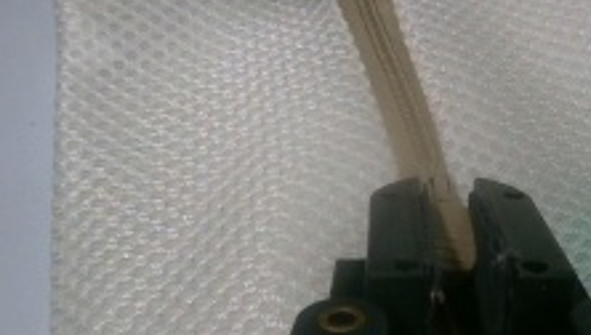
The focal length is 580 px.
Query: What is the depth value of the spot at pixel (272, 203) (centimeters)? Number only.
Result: 11.5
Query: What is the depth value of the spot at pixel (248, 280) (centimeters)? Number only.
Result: 10.4
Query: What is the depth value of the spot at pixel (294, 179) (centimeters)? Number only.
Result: 11.9
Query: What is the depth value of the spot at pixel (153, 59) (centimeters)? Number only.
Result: 14.7
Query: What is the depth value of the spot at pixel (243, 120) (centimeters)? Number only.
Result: 14.2
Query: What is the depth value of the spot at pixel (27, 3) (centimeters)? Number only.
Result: 18.5
